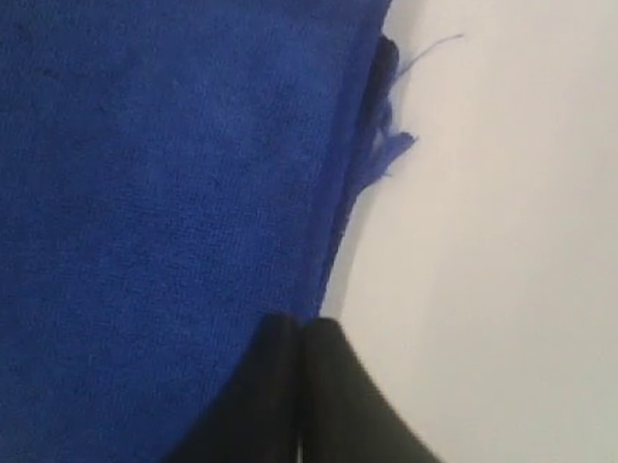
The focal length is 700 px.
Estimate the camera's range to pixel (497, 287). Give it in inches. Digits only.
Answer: 8.0
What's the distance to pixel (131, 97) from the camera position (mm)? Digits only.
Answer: 179
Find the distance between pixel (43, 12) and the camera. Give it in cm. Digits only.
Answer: 17.7
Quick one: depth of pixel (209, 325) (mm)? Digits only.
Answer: 184
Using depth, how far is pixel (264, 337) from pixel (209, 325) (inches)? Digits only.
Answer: 3.1
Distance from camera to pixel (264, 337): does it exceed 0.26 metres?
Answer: no
